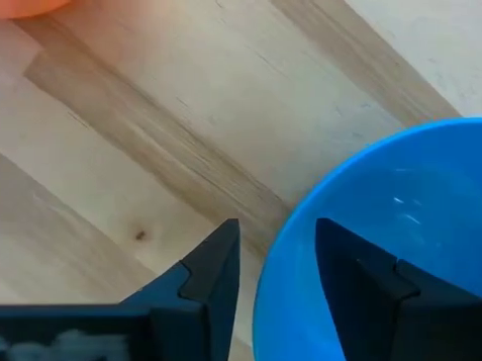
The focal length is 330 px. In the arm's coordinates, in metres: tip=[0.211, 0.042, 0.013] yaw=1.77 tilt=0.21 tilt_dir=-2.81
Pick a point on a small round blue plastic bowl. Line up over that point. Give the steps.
Small round blue plastic bowl: pixel (479, 175)
Spot straight below the gripper: (282, 215)
Gap right in the image ≈ 0.073 m
Gap up in the image ≈ 0.019 m
Image right, in the arm's axes = (cos(yaw), sin(yaw)) = (cos(1.77), sin(1.77)) = (-0.198, 0.980)
Image up, in the arm's axes = (-sin(yaw), cos(yaw)) = (-0.980, -0.198)
Move = gap right × image right + gap up × image up = 0.073 × (-0.198, 0.980) + 0.019 × (-0.980, -0.198) = (-0.033, 0.068) m
New position = tip + move = (0.211, 0.042) + (-0.033, 0.068) = (0.178, 0.110) m
Length of the move = √((-0.033)² + 0.068²) = 0.076 m
Lined up already (within 0.02 m)? 0.076 ≥ 0.02, so no
